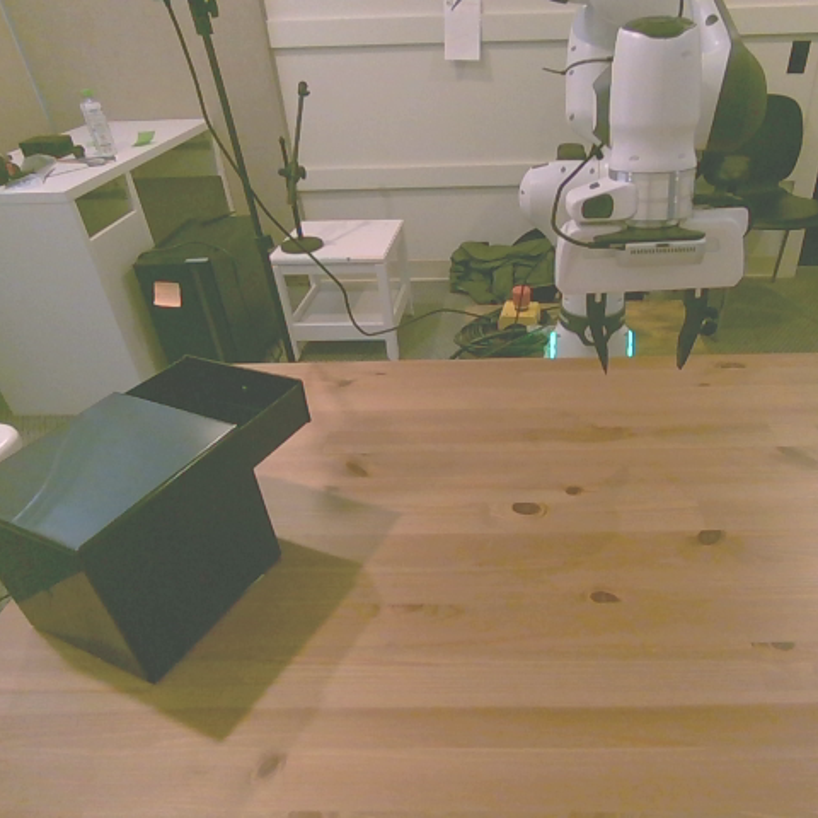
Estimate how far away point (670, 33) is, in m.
0.588
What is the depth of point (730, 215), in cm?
67.7
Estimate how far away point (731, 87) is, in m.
0.673
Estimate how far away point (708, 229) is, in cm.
68.0
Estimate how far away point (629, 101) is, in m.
0.615
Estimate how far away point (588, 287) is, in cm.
70.9
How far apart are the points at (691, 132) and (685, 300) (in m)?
0.174
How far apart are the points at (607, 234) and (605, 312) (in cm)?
9.0
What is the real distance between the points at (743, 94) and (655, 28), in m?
0.137
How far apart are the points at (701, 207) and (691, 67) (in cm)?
13.7
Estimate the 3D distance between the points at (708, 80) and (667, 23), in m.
0.102
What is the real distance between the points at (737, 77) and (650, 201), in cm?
16.5
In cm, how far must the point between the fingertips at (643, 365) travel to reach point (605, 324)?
7.3
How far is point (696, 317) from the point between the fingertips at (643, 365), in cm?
8.0
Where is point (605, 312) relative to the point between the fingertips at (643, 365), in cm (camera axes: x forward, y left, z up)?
-4.0, 5.0, 5.5
